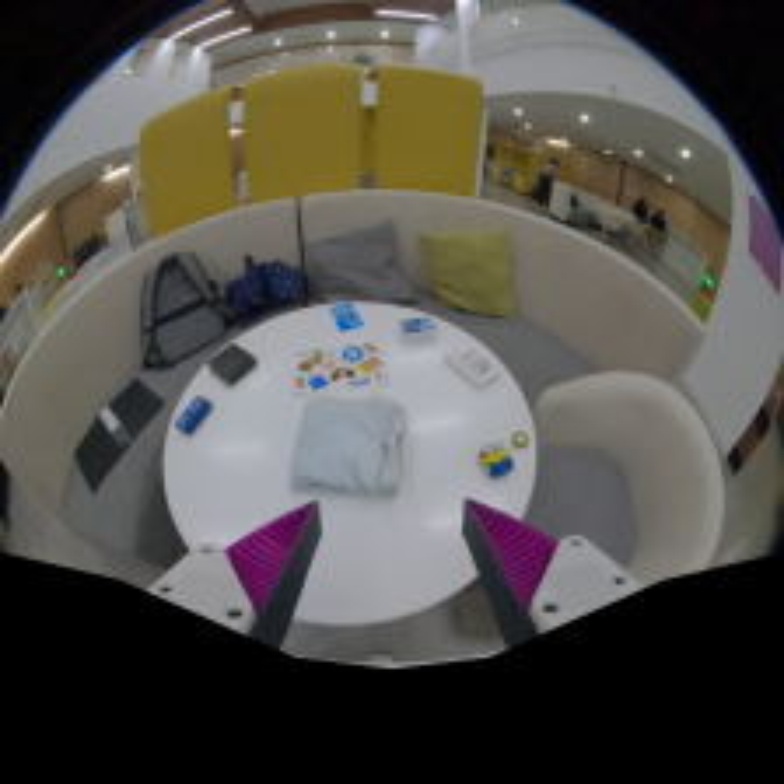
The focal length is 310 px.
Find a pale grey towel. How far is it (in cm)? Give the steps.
Location: (348, 439)
Opposite edges: (295, 448), (400, 448)
Span in pixels = 400 − 295 = 105 px
Real span ≈ 19.4 cm
Depth = focal length × real span ÷ span in pixels = 310 × 19.4 ÷ 105 = 57.3 cm
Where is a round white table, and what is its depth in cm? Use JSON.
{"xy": [397, 544], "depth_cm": 44.6}
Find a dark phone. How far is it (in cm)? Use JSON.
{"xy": [232, 362], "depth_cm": 67.9}
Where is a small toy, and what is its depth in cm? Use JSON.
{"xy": [502, 456], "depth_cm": 52.3}
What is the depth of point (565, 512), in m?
0.672
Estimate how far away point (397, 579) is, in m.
0.406
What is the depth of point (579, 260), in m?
1.022
